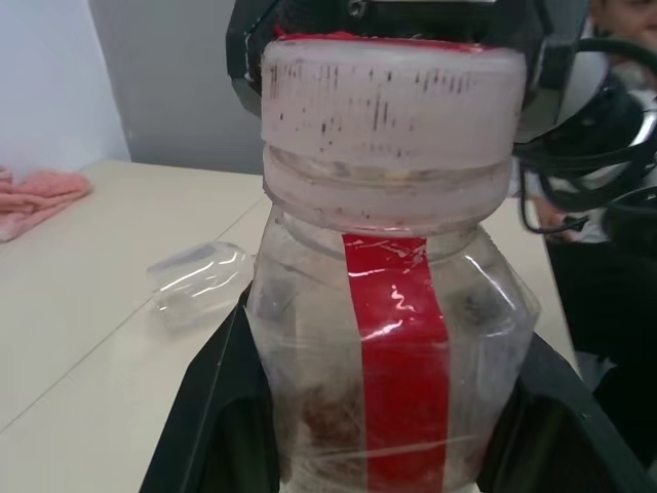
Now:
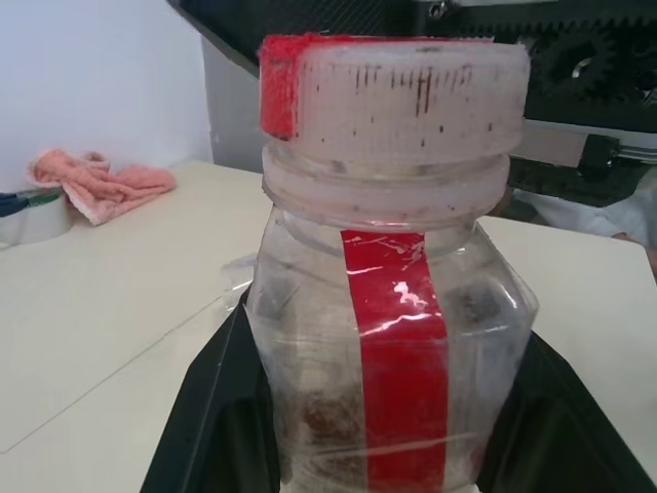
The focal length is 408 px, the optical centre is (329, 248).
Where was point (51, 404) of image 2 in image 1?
out of view
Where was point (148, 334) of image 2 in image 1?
[77, 346]
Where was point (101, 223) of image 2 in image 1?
[11, 238]
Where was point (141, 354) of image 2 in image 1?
[72, 367]
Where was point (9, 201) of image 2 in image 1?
out of view
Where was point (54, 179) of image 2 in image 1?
out of view
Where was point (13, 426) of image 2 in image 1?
out of view
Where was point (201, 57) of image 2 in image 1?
[102, 50]
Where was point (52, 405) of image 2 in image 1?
out of view
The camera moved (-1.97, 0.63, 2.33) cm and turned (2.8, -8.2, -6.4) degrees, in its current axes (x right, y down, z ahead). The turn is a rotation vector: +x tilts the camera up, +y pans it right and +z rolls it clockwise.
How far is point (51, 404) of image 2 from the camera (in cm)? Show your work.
Match in image 1: out of view, so can't triangulate
Depth ≈ 28.6 cm
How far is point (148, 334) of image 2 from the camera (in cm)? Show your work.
Match in image 1: (77, 346)
Lens distortion: small
With the camera's turn undone = (77, 346) rotated by (-2.8, 8.2, 6.4) degrees = (140, 335)
Disparity in x = 140 - 148 = -8 px, too small to triangulate
Depth ≈ 35.4 cm
